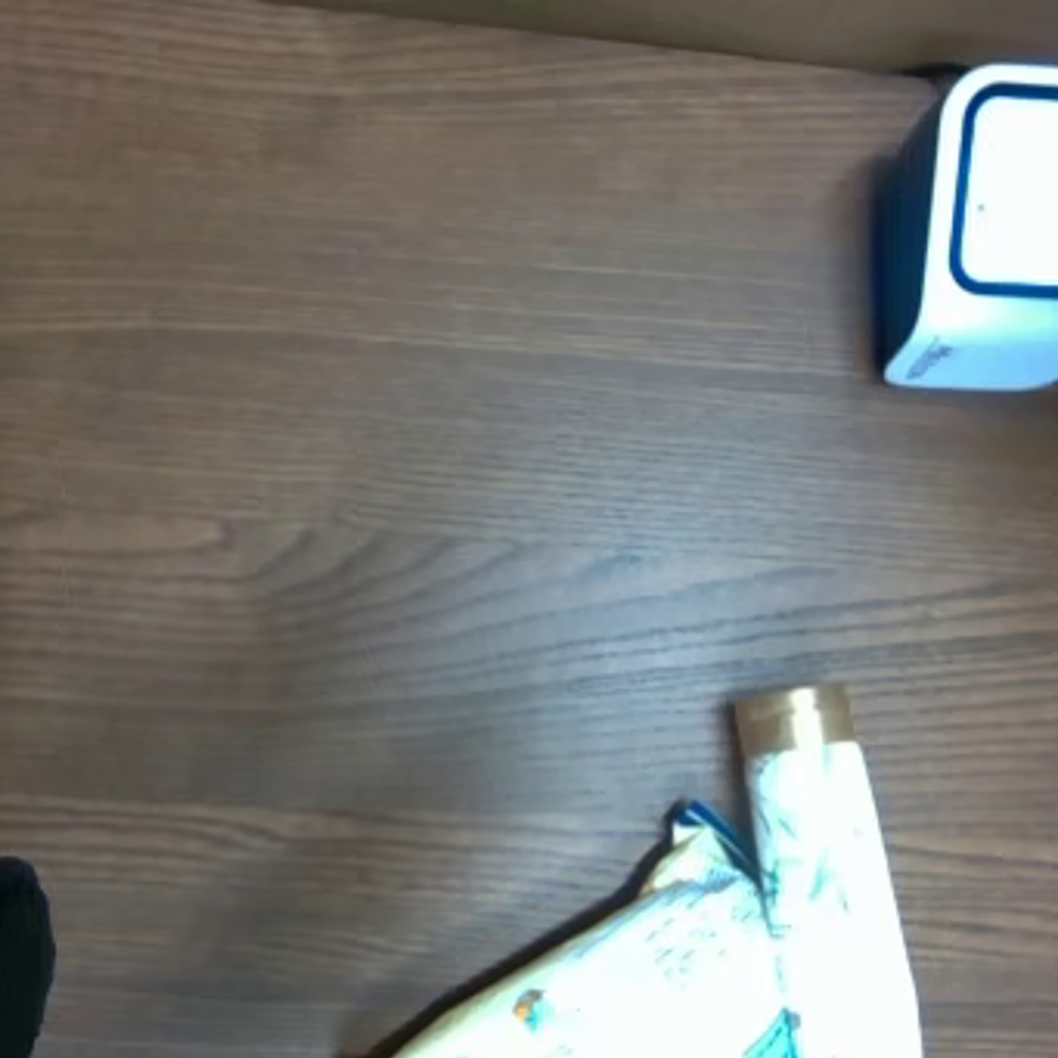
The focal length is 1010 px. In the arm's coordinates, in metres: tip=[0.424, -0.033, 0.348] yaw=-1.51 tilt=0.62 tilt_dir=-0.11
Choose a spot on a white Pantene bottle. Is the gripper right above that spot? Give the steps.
White Pantene bottle: pixel (820, 848)
Going straight down, the gripper lands at: (457, 757)
Error right in the picture ≈ 0.145 m
Error up in the picture ≈ -0.033 m
Picture right, in the arm's axes = (cos(yaw), sin(yaw)) = (cos(-1.51), sin(-1.51)) = (0.061, -0.998)
Picture up, in the arm's axes = (-sin(yaw), cos(yaw)) = (0.998, 0.061)
Move = error right × picture right + error up × picture up = 0.145 × (0.061, -0.998) + (-0.033) × (0.998, 0.061) = (-0.024, -0.147) m
New position = tip + move = (0.424, -0.033) + (-0.024, -0.147) = (0.400, -0.180) m
Length of the move = √((-0.024)² + (-0.147)²) = 0.149 m
Lined up (within 0.02 m)? 0.149 ≥ 0.02, so no
